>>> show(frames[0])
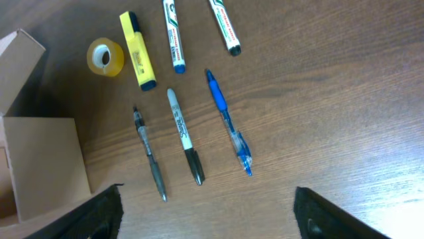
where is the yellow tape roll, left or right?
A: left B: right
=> A
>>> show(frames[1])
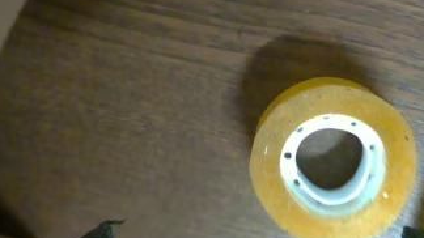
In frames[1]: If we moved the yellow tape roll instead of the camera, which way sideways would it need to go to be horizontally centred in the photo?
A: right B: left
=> B
